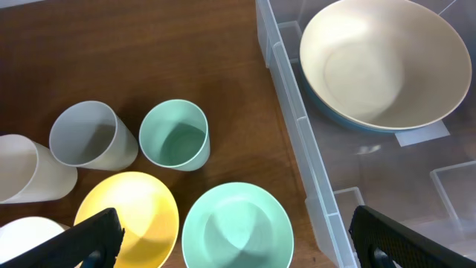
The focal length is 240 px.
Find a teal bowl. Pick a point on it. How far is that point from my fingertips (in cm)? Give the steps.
Where the fingertips would meet: pixel (236, 220), depth ≈ 9.5 cm
Teal bowl: pixel (236, 234), depth ≈ 30.1 cm
Ahead = object depth − fingertip depth = 30.1 − 9.5 = 20.6 cm
Right of the fingertips ≈ -0.1 cm
Down from the fingertips ≈ 9.1 cm
Straight-line distance = √(ahead² + right² + down²) = √(20.6² + (-0.1)² + 9.1²) = 22.5 cm
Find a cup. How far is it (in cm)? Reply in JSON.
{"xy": [174, 138], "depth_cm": 33.7}
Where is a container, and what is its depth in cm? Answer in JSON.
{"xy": [355, 164], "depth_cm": 32.5}
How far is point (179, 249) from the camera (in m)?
0.301
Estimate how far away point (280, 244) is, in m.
0.284
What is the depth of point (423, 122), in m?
0.275
